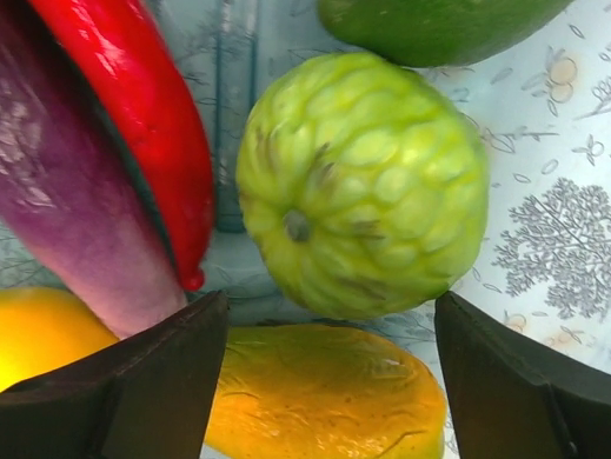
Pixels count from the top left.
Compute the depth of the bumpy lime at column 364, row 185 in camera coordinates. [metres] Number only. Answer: 0.106
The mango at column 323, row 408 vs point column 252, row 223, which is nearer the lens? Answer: point column 252, row 223
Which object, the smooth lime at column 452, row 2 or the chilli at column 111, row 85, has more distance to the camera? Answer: chilli
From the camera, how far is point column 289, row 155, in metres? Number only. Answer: 0.114
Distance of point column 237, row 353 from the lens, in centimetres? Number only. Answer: 17.9
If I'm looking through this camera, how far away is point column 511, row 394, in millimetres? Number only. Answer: 83
